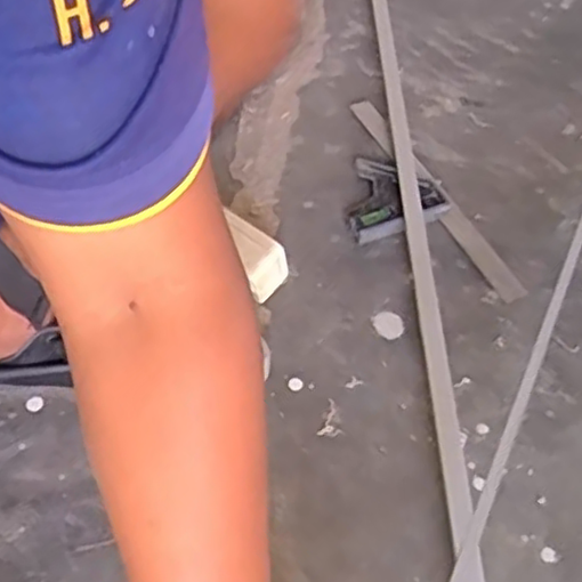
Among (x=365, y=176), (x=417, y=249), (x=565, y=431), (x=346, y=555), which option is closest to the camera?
(x=346, y=555)

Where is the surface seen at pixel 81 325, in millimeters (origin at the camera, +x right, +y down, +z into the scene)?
(-85, 14, 307)

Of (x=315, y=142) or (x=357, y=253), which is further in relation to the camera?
(x=315, y=142)

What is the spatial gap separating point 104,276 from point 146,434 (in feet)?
0.216

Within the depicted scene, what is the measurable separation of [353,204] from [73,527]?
0.410 m

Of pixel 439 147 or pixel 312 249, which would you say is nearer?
pixel 312 249

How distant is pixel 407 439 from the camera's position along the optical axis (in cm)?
61.8

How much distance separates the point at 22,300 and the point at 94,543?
23.5 centimetres

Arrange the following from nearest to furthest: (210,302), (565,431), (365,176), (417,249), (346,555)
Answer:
(210,302), (346,555), (565,431), (417,249), (365,176)

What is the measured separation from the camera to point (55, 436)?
0.601 metres

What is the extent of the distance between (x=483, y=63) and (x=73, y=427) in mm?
687

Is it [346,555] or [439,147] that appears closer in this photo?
[346,555]

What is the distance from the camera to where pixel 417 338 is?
68.1cm

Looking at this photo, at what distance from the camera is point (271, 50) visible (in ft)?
1.120

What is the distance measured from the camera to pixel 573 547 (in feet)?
1.887

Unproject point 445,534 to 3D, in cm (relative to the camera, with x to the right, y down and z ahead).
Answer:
(11.6, 18.3, 56.6)

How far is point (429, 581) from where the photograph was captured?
0.550 metres

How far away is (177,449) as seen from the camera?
0.301 m

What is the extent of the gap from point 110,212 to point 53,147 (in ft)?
0.102

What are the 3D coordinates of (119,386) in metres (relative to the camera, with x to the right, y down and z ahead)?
(-0.070, 0.039, 0.306)

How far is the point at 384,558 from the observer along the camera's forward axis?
561 mm

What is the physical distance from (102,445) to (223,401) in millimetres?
58

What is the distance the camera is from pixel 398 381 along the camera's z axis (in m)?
0.646
